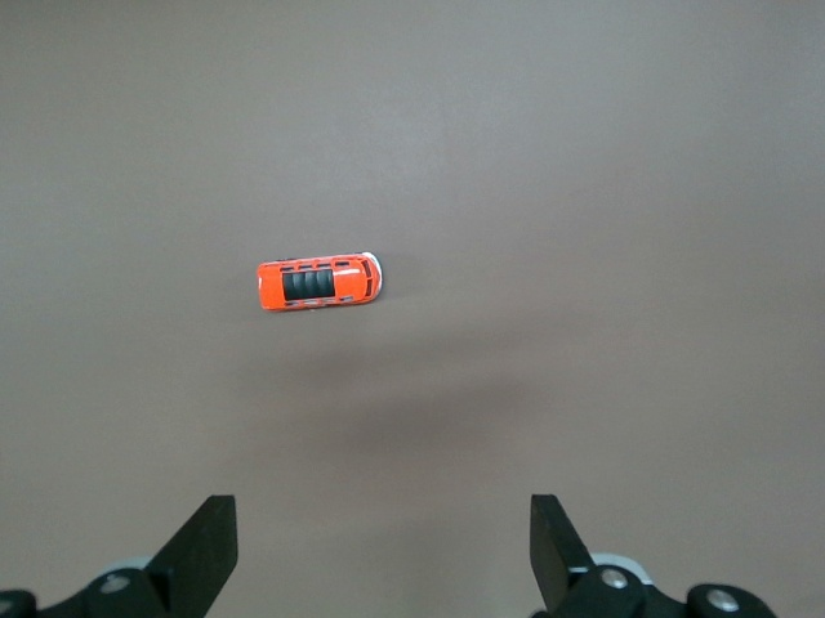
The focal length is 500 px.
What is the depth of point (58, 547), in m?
0.60
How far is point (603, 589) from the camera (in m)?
0.10
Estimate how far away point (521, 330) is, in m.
0.55
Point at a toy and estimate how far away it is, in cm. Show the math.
Position in the image: (330, 280)
Opposite edges: (260, 287), (381, 276)
Size in the image = √((381 - 260)² + (287 - 276)²) = 121 px
Actual size ≈ 12.2 cm
Distance = focal length × actual size / size in the image = 500 × 12.2 / 121 = 50.4 cm
